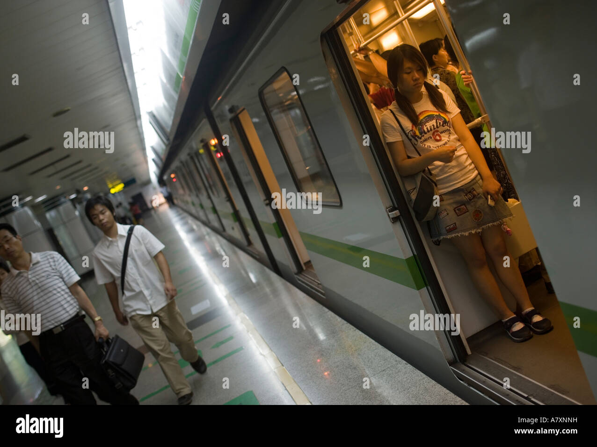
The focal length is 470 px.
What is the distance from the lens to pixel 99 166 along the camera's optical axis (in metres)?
17.9

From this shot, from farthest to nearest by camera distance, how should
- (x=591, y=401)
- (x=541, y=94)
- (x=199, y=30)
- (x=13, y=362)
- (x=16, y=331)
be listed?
(x=13, y=362) > (x=16, y=331) > (x=199, y=30) > (x=591, y=401) > (x=541, y=94)

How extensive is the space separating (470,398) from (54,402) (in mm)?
5332

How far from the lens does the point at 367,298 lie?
366 cm

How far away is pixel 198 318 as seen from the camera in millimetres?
6674

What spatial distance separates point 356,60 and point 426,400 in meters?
2.47

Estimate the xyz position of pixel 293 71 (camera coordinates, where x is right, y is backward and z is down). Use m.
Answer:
(-0.03, -3.18, -1.03)

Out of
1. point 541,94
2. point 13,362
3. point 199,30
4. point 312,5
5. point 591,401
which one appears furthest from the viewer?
point 13,362

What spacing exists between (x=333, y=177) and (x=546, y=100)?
1.91 m

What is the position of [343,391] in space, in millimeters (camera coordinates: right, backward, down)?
(316, -3324, 1191)

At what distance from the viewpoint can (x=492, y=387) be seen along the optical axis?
2.55 metres

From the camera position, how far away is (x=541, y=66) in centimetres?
149

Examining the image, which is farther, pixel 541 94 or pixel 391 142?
pixel 391 142

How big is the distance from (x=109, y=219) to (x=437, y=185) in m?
2.59

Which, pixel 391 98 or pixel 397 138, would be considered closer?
pixel 397 138

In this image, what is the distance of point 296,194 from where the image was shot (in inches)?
174

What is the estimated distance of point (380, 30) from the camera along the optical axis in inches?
151

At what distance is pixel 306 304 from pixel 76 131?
628 centimetres

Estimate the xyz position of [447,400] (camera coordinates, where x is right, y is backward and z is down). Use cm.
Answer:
(89, -280, 106)

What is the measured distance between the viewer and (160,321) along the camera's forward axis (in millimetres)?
4155

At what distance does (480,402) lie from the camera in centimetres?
262

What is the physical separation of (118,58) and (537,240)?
5689mm

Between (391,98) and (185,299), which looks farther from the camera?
(185,299)
